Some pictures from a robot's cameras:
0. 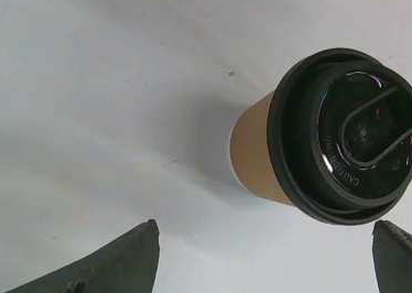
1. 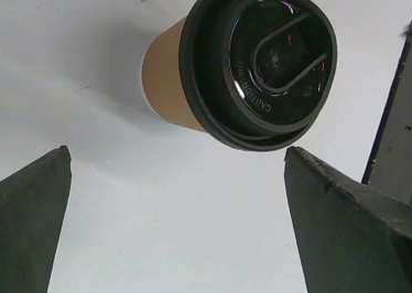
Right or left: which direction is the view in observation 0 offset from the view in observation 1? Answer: left
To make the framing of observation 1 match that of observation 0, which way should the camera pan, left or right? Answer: left
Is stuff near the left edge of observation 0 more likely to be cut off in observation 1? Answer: yes
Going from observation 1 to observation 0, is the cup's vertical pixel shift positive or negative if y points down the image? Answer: positive
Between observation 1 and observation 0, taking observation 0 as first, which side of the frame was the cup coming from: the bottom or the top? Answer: the bottom
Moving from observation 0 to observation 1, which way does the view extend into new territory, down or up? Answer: down
